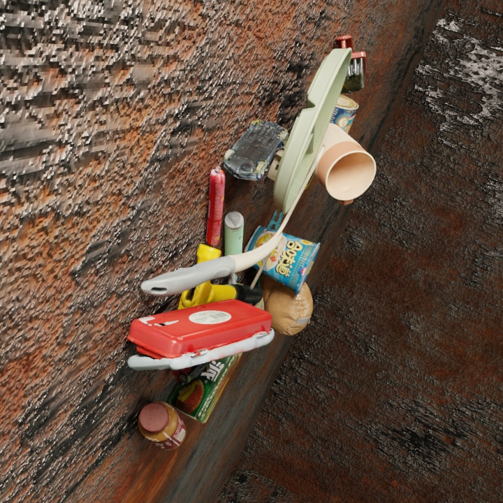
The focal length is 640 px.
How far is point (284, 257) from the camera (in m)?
1.051
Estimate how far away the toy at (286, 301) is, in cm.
123.8
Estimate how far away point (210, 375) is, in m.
1.097
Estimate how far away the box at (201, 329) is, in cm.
75.2
